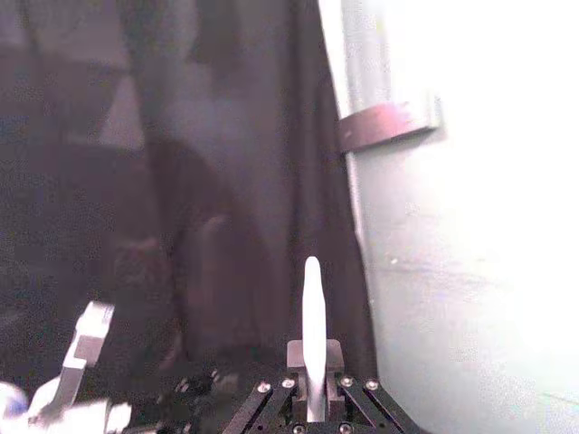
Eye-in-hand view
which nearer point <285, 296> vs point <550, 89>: Point <550, 89>.
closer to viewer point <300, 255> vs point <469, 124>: Point <469, 124>.
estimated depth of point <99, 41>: 76.3 centimeters.
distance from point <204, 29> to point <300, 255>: 60.8 centimeters.
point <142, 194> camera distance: 80.8 centimeters.
